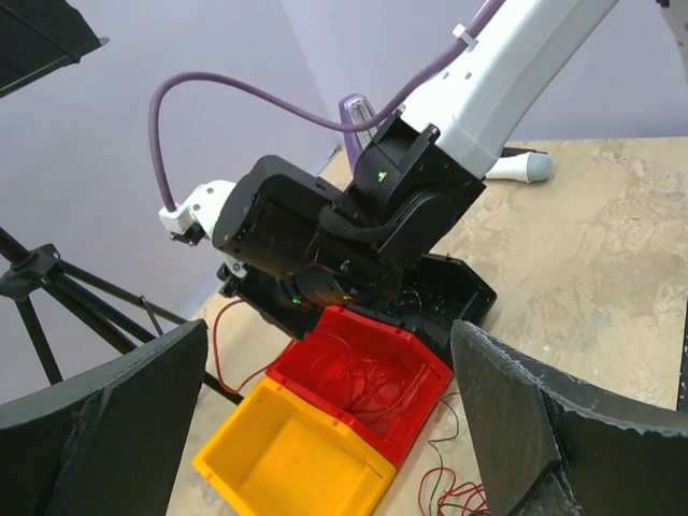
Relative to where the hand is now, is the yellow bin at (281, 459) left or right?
Left.
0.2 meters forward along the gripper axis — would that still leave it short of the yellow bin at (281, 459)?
No.
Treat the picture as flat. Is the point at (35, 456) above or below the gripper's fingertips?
Below.
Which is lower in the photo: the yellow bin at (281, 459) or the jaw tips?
The yellow bin at (281, 459).
